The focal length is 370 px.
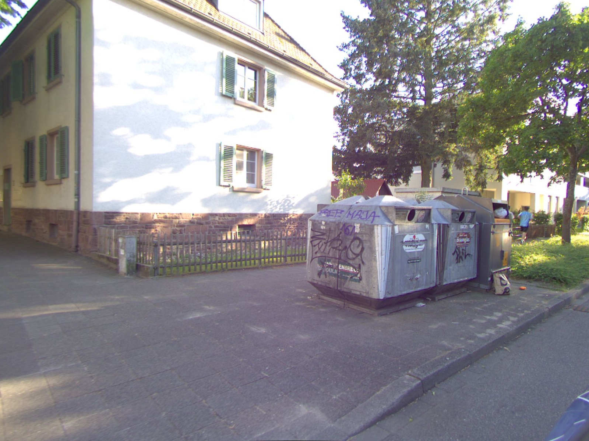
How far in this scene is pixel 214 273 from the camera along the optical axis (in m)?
7.47

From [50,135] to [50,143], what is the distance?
0.69 ft

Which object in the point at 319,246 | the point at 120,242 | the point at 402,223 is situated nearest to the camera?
the point at 402,223

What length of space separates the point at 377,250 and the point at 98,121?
765 cm

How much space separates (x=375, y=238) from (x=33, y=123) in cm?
1257

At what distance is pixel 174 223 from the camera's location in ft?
34.4

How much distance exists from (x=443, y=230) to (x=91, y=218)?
310 inches

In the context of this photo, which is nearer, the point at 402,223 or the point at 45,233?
the point at 402,223

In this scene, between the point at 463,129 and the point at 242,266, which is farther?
the point at 463,129

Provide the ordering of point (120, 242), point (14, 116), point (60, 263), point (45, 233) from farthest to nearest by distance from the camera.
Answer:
point (14, 116) → point (45, 233) → point (60, 263) → point (120, 242)

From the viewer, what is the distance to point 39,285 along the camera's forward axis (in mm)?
5887

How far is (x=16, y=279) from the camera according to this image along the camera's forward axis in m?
6.21

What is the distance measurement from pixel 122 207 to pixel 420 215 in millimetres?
7445

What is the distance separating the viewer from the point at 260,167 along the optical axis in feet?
42.7

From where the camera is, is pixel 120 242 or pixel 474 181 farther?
pixel 474 181

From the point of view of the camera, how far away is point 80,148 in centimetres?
937

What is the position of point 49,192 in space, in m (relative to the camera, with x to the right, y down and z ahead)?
(-7.34, -0.82, 11.01)

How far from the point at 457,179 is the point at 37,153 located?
31641mm

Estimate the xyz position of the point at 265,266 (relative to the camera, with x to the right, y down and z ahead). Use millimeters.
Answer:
(-670, 1045, 8519)

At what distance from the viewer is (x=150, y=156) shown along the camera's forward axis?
9948mm

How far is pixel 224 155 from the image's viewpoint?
1171 centimetres

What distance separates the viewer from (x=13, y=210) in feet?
45.0

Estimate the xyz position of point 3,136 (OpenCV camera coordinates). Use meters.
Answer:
(-11.79, -3.29, 14.84)
